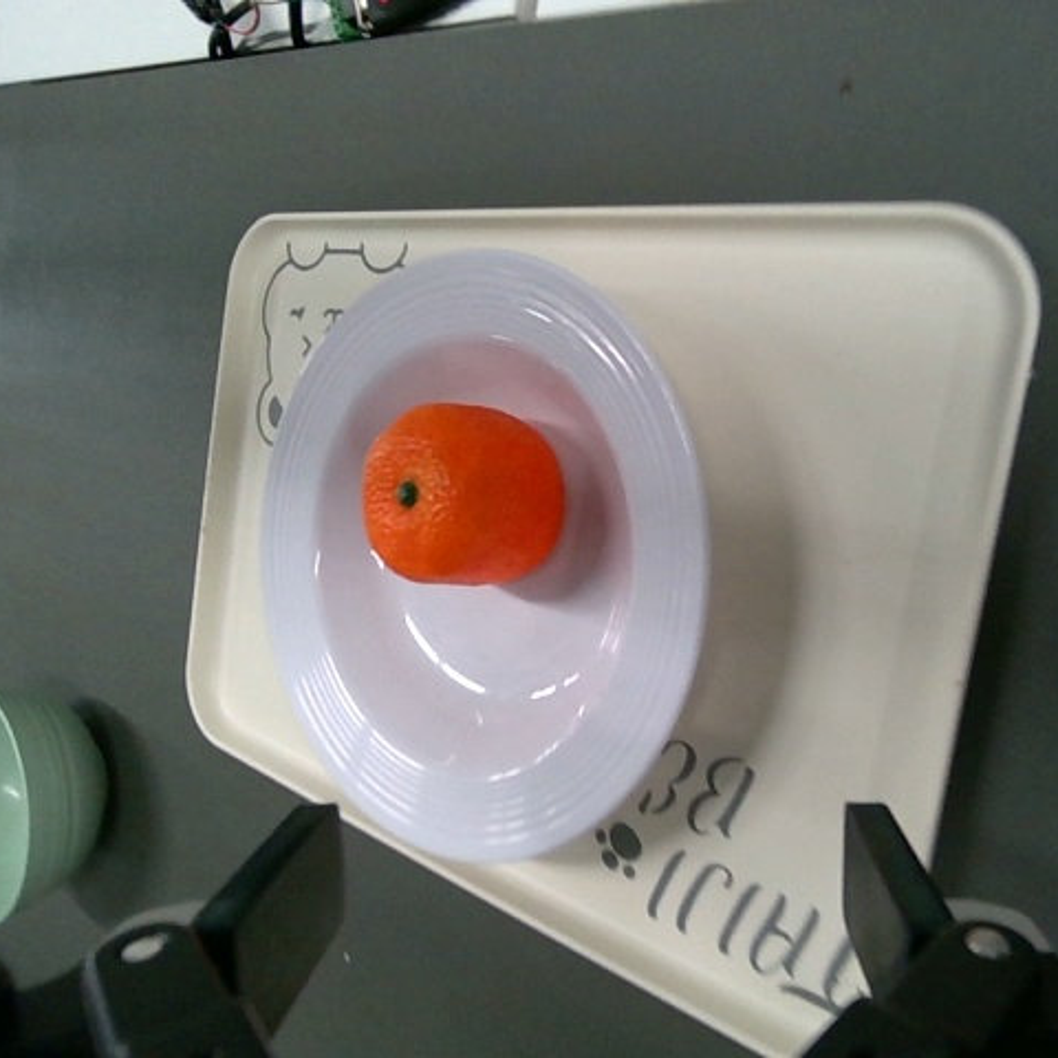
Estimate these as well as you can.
Would the part of the tray at (x=843, y=347) survive a crop that discards the right half of the image?
no
From which side should air be blown at the tray at (x=843, y=347) to move it toward the photo's middle, left or right?
right
Which would use up less space in a suitcase: the orange at (x=461, y=479) or the tray at (x=843, y=347)?
the orange
